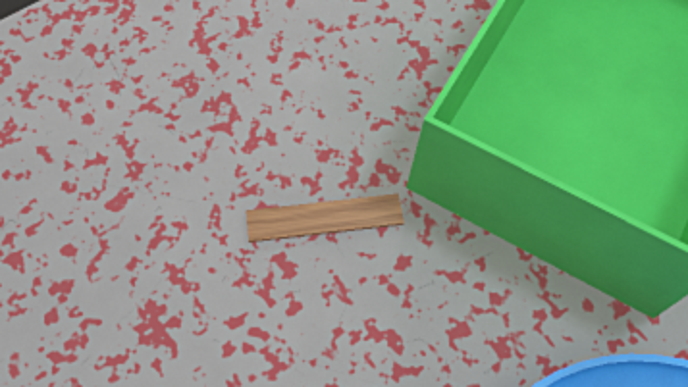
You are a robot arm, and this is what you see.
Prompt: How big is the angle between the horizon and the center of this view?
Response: Roughly 64 deg.

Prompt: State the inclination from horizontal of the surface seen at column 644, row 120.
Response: Roughly 0 deg.

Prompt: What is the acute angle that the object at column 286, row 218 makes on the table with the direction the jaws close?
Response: Roughly 9 deg.

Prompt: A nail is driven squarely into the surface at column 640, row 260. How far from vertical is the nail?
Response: Roughly 90 deg.

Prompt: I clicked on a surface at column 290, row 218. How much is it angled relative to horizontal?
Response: Roughly 0 deg.

